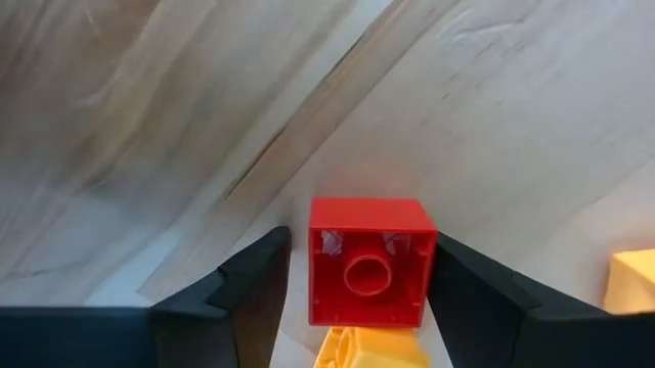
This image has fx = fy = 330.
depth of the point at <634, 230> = 11.1 centimeters.
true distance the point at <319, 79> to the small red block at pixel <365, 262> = 5.3 centimeters.
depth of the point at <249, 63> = 9.1 centimeters.
